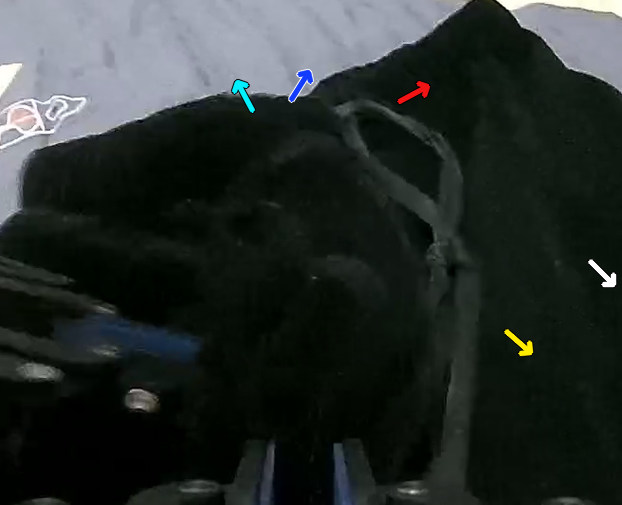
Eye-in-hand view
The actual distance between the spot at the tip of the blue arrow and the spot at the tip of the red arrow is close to 10.5cm.
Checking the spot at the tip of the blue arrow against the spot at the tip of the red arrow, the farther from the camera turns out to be the spot at the tip of the blue arrow.
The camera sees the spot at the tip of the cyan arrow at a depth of 43.7cm.
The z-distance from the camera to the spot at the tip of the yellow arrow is 25.0cm.
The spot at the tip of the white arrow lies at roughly 26.2cm from the camera.
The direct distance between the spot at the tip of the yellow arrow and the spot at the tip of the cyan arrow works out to 26.8cm.
